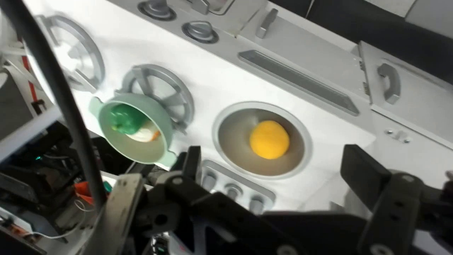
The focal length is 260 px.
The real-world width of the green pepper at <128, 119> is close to 0.05 meters.
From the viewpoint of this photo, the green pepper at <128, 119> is 0.37 meters away.
